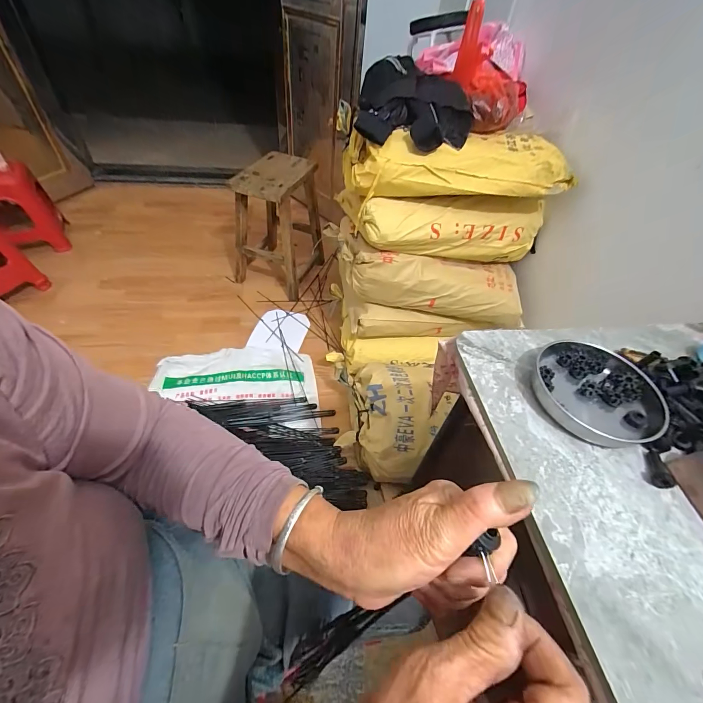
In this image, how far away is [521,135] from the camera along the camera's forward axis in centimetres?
103.5

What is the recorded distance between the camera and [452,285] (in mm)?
1134

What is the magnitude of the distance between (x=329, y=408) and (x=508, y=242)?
861 mm

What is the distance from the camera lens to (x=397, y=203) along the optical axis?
1012 millimetres

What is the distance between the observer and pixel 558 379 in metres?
0.435

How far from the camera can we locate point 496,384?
41.8cm

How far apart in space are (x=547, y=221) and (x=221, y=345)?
1565mm

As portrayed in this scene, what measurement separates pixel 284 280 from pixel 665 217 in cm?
171.6

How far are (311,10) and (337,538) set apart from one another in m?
2.487

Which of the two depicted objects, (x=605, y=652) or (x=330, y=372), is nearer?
(x=605, y=652)

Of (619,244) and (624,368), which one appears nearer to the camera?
(624,368)

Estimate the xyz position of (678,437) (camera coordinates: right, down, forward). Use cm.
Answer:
(36.6, 9.6, 37.9)

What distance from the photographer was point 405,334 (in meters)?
1.275

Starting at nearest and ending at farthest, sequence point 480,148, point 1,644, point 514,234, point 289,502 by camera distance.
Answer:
1. point 1,644
2. point 289,502
3. point 480,148
4. point 514,234

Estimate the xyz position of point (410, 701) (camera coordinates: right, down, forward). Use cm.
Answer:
(2.6, 15.1, 14.6)

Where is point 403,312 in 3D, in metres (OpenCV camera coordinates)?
(0.189, -0.139, 1.219)

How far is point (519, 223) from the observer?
3.652 feet

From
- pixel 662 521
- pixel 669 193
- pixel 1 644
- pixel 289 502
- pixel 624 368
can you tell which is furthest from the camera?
pixel 669 193

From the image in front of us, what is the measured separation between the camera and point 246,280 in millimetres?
1816

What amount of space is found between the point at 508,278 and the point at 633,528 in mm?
1080

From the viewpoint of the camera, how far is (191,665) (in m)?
0.251

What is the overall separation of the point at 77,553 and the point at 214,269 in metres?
1.949
